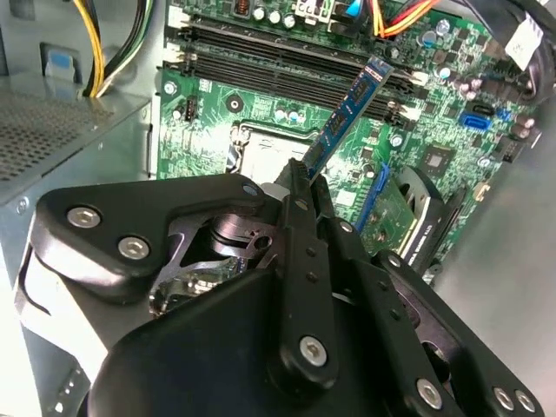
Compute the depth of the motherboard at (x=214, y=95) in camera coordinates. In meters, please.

0.229 meters

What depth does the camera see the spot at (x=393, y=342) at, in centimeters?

7.6 centimeters

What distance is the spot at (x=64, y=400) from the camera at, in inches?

7.6 inches

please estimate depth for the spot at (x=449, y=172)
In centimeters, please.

25.0 centimeters

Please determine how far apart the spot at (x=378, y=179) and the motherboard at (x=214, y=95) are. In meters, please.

0.127 meters

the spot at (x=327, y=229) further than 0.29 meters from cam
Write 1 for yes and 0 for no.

0

